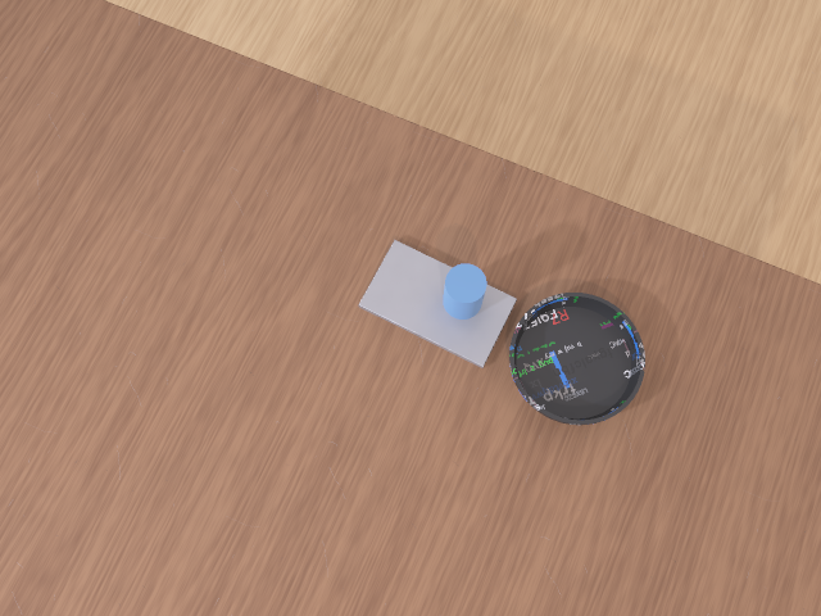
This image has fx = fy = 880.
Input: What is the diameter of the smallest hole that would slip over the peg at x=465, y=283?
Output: 3.6 cm
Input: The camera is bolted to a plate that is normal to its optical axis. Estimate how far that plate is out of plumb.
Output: 73°
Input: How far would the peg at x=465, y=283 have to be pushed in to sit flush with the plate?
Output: 5.2 cm
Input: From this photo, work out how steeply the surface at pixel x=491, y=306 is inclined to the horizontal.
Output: 0°
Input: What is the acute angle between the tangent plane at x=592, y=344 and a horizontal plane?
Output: 0°
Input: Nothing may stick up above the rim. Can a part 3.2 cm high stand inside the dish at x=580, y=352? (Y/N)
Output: N
